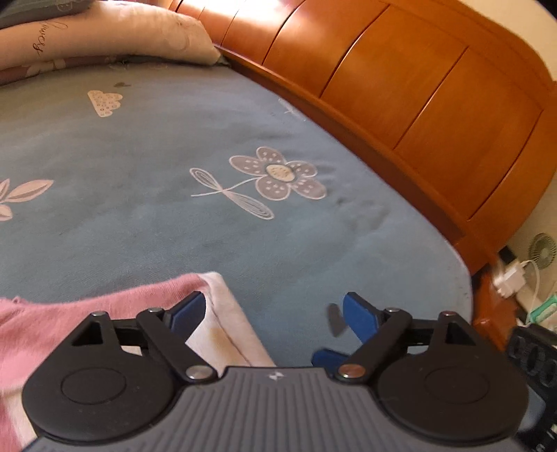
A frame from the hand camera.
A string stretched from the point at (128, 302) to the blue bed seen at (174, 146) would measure 10.5in.
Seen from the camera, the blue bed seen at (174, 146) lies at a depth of 13.5in.
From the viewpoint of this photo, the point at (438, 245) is 18.8in away.
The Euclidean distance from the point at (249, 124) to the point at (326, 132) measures 9.6in.
